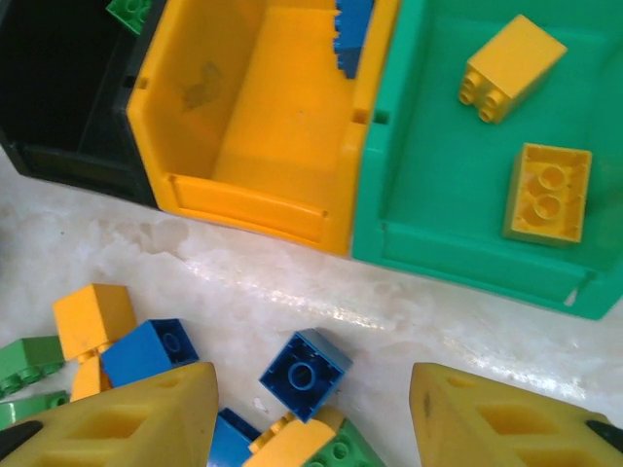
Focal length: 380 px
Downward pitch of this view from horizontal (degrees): 73°
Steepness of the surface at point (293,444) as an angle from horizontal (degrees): 1°
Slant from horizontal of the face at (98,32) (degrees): 90°
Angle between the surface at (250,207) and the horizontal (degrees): 46°
